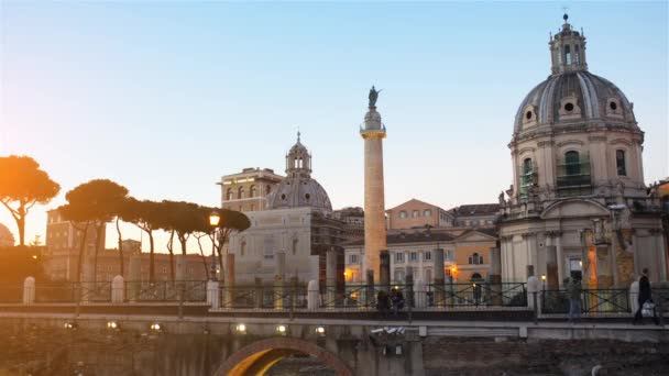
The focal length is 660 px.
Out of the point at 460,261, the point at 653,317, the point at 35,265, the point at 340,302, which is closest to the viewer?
the point at 653,317

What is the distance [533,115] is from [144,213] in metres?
35.5

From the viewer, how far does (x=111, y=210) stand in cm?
5781

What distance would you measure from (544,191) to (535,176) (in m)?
1.55

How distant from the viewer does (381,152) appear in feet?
171

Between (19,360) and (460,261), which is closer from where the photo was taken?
(19,360)

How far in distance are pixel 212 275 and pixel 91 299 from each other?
335 inches

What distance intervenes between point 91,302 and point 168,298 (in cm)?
337

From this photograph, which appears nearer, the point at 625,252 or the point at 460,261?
the point at 625,252

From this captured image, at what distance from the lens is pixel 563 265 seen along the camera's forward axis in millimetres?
51188

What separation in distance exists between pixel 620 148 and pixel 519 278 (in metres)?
13.4

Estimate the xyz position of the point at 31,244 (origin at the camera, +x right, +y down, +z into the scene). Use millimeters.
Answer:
(-27157, 5077, 59125)

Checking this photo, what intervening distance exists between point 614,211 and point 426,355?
48.1 feet

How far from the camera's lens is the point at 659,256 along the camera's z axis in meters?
51.3

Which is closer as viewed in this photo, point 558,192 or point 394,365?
point 394,365

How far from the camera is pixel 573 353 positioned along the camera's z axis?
2005 centimetres

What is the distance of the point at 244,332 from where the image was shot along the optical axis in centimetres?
2450

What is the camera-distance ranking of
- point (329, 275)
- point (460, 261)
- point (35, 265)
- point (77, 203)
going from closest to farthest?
point (329, 275), point (35, 265), point (77, 203), point (460, 261)

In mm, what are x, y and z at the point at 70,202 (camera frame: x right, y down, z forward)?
(-22947, 1293, 57469)

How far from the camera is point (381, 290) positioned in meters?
23.7

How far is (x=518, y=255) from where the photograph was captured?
177ft

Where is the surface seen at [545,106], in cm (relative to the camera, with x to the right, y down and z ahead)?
(1777, -691, 5566)

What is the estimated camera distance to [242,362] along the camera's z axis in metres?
24.4
